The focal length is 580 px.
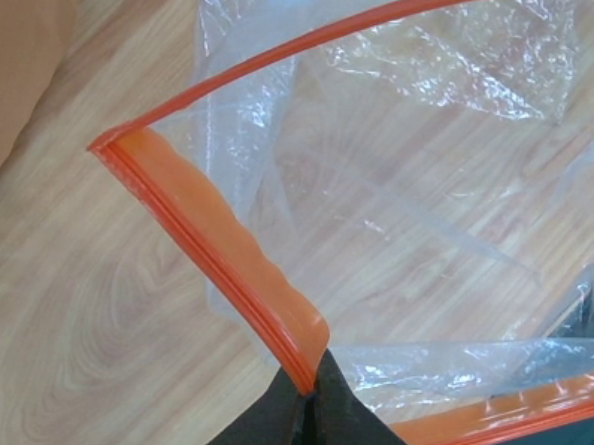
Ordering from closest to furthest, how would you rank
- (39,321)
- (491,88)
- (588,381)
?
(588,381) < (39,321) < (491,88)

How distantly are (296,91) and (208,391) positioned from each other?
155mm

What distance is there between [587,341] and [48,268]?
0.282m

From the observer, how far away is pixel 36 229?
0.278 metres

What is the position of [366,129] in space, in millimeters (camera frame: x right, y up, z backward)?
(35, 46, -296)

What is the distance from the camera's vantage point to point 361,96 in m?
0.295

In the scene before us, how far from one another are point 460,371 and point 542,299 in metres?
0.060

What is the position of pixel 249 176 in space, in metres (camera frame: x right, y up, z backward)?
(-0.023, 0.022, -0.289)

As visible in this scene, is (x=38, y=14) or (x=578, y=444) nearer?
(x=38, y=14)

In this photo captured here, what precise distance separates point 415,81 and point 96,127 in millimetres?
157

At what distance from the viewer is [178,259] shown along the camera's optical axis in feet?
0.938

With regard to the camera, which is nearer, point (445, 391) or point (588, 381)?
point (588, 381)

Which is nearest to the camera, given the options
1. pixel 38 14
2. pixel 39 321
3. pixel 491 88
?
pixel 38 14

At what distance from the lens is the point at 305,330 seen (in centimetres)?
11.5

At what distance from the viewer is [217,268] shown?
0.360 ft

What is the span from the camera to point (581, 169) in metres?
0.309

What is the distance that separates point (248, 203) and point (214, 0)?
9.7 cm

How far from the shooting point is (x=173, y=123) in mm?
285

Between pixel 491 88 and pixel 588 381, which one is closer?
pixel 588 381

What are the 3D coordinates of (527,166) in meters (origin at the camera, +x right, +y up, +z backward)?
(0.121, 0.029, -0.306)

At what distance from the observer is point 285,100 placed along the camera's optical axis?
29.1 cm

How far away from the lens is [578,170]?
30.9 cm

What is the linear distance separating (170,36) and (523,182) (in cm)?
19.1
